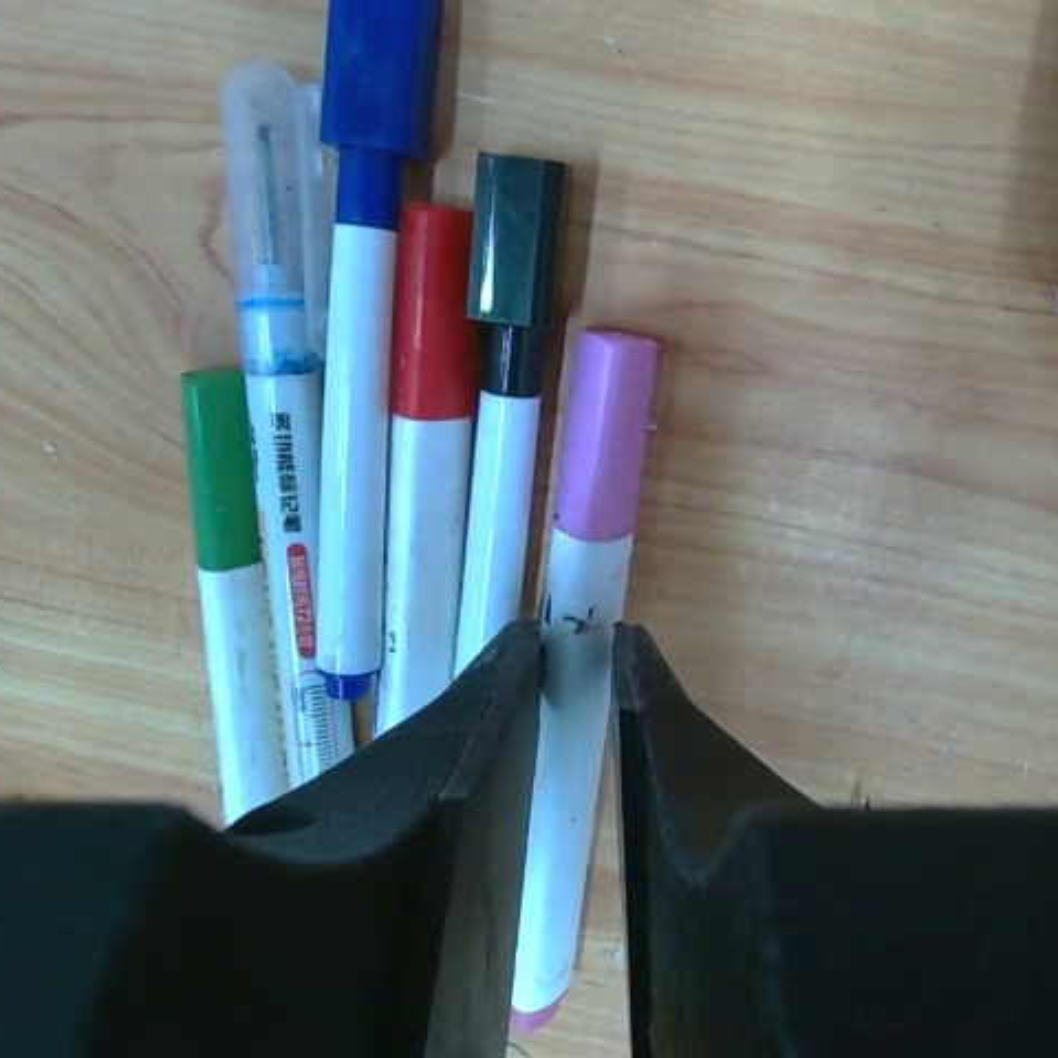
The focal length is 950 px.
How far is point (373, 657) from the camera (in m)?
0.147
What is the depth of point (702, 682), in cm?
15.9
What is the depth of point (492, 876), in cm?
9.2
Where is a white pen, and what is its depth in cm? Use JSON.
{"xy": [274, 164], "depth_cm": 13.5}
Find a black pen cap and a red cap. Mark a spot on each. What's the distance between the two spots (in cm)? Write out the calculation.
Black pen cap: at (521, 188), depth ≈ 13.0 cm
Red cap: at (437, 336), depth ≈ 13.8 cm
Difference in the image plane ≈ 2.3 cm
Depth difference = 13.8 - 13.0 = 0.8 cm
Total distance = √(difference in the image plane² + depth difference²) = √(2.3² + 0.8²) = 2.4 cm
